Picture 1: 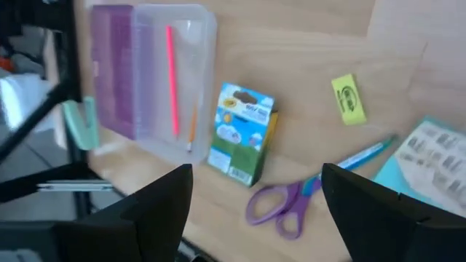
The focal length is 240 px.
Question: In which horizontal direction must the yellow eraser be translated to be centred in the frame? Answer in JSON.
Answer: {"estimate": "left"}

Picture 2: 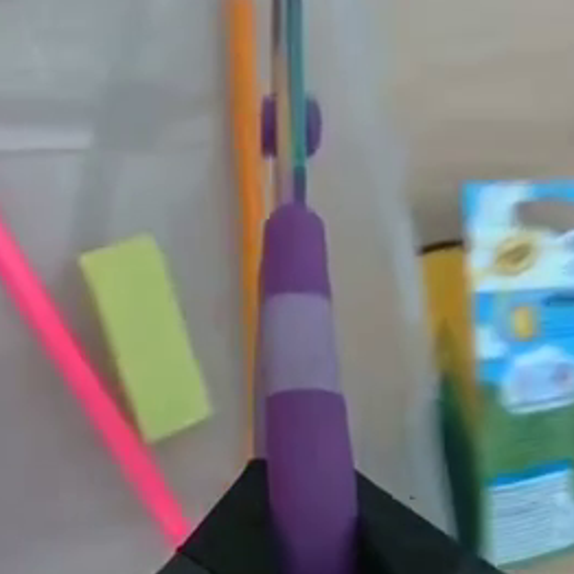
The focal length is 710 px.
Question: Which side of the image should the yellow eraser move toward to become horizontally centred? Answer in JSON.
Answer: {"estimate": "right"}

